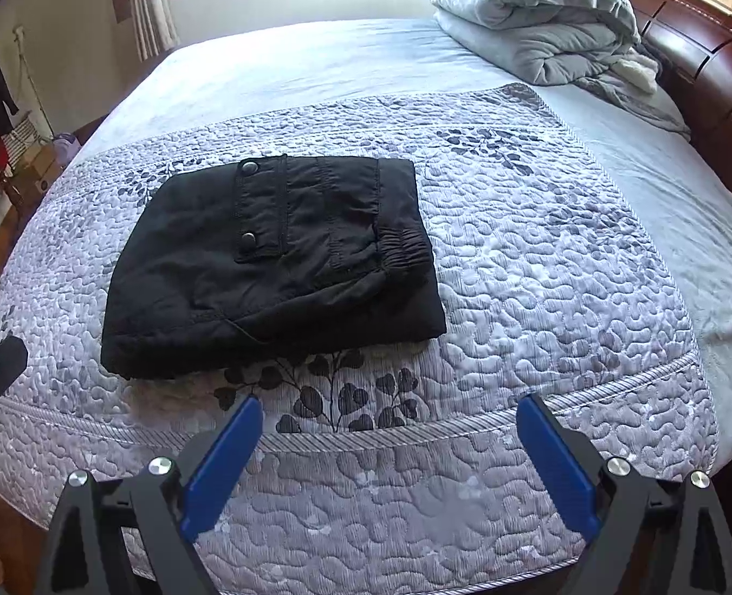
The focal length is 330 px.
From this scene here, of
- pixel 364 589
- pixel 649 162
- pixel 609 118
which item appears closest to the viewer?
pixel 364 589

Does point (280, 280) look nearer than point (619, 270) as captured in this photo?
Yes

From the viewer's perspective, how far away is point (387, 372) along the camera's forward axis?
0.295m

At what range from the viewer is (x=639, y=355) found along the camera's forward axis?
275 mm

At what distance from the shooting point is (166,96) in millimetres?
757

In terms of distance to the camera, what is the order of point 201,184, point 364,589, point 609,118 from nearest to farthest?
point 364,589, point 201,184, point 609,118

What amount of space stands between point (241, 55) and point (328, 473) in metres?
1.253

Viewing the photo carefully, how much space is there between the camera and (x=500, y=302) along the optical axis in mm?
321

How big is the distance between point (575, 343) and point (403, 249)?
0.689 ft

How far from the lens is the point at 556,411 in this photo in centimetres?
26.8

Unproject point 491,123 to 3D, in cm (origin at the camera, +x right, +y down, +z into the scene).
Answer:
(23.0, -33.1, 53.3)

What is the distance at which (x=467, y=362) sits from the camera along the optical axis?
0.295 metres

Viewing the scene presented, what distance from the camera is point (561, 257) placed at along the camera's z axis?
349 mm

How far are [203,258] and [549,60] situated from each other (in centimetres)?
95.6

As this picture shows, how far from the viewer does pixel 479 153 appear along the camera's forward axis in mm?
479

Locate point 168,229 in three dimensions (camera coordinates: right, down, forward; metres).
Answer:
(-0.201, -0.070, 0.289)

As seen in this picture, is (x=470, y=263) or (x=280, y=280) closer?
(x=280, y=280)

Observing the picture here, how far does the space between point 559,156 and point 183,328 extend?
598 millimetres

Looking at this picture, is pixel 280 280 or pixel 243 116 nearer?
pixel 280 280

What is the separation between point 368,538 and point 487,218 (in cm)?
37.0

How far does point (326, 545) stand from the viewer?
216 mm

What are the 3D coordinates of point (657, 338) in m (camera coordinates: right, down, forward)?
(0.344, 0.046, 0.278)

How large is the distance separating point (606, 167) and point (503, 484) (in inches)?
22.20
